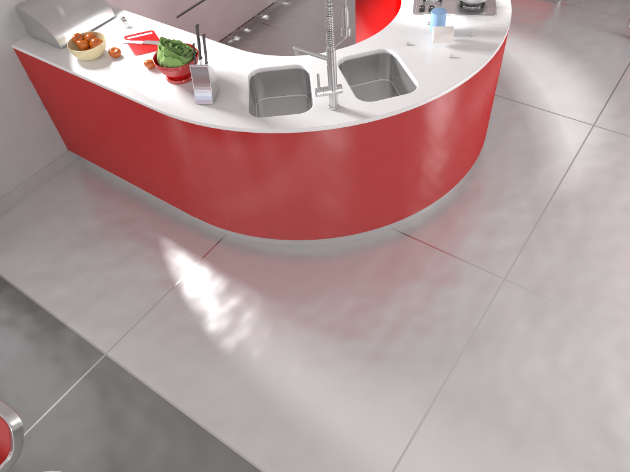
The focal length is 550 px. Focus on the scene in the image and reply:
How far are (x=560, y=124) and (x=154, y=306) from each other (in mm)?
2876

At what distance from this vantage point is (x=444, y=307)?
9.29 ft

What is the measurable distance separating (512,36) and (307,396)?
344cm

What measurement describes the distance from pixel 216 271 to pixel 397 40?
1597 mm

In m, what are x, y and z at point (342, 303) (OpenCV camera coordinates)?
(0.15, 0.36, 2.89)

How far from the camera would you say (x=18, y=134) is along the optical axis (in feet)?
11.1

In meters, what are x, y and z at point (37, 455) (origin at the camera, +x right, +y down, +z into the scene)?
(-1.26, 1.00, 2.48)

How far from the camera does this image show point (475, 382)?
101 inches

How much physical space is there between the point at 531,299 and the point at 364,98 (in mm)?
1366

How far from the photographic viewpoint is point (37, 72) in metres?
3.19

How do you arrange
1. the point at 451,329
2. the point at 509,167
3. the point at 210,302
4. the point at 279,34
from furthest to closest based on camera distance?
the point at 279,34 > the point at 509,167 > the point at 210,302 > the point at 451,329

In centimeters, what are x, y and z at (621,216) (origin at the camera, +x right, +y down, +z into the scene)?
(177, -11, 314)

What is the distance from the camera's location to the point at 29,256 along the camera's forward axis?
128 inches

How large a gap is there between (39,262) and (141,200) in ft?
2.30

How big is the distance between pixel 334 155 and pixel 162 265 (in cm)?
124

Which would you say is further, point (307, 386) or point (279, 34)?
point (279, 34)

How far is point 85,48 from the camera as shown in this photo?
2.96m

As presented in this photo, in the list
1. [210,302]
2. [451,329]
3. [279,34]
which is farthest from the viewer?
[279,34]

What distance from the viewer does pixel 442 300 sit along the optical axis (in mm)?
2858

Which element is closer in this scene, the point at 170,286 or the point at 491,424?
the point at 491,424

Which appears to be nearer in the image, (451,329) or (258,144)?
(258,144)

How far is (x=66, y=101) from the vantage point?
3216mm

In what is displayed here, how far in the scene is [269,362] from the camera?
8.84ft
